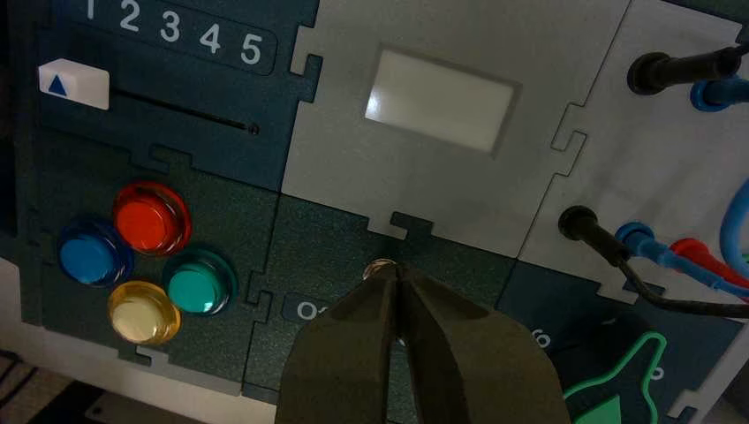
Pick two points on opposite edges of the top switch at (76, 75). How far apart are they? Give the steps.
True size: about 1.3 cm
Edge pixels: (70, 99), (80, 63)
Size in pixels = sqrt((80 - 70)^2 + (99 - 63)^2) = 37 px
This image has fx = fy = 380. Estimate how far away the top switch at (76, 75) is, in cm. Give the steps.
Depth = focal length * true size / size in pixels = 380 * 1.3 / 37 = 13.4 cm
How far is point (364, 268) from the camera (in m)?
0.152
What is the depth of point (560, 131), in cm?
13.1
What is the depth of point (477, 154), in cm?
13.5
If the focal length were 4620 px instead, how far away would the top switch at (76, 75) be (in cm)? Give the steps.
Depth = focal length * true size / size in pixels = 4620 * 1.3 / 37 = 162.3 cm
